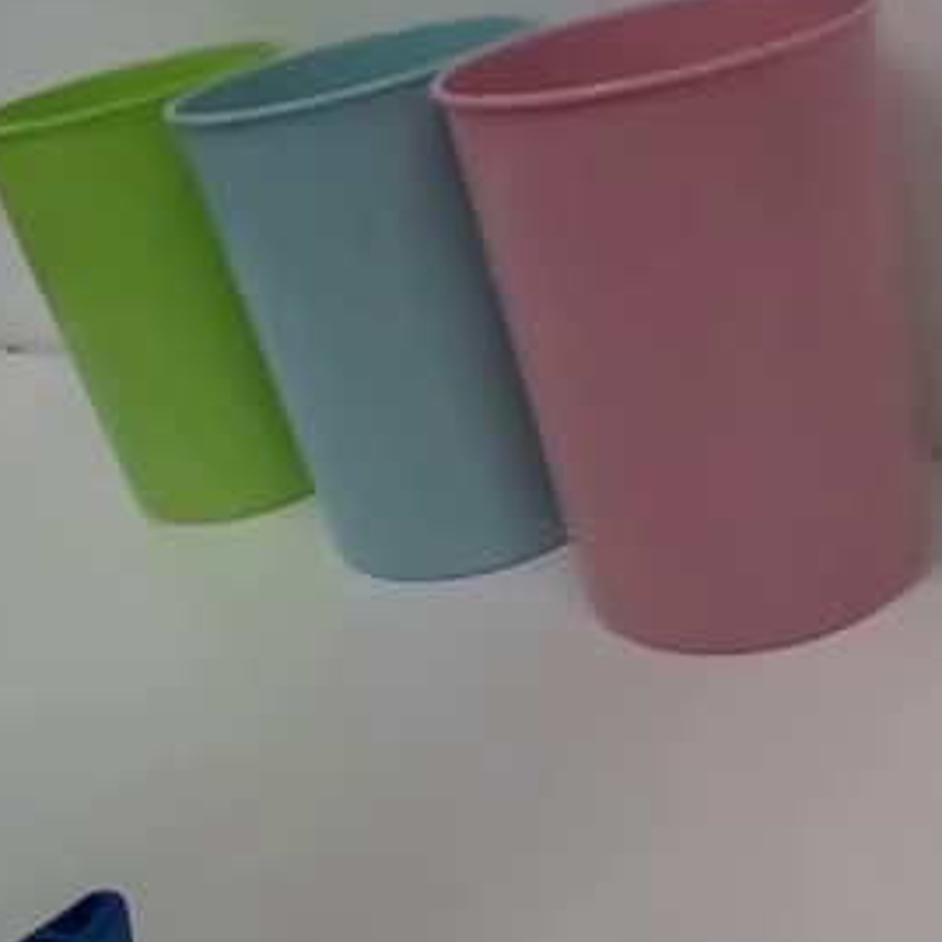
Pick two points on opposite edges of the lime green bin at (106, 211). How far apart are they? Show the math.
True size ~ 26.4 cm
Edge pixels: (115, 73), (223, 519)
Size in the image = sqrt((223 - 115)**2 + (519 - 73)**2) = 459 px
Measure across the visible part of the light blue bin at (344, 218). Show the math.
True size ~ 26.6 cm
Edge pixels: (339, 42), (439, 575)
Size in the image = sqrt((439 - 339)**2 + (575 - 42)**2) = 542 px
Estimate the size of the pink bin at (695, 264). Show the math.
True size ~ 26.3 cm
Edge pixels: (645, 9), (802, 637)
Size in the image = sqrt((802 - 645)**2 + (637 - 9)**2) = 647 px
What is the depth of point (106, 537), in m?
0.752
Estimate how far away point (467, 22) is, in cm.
64.7
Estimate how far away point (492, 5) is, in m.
0.658
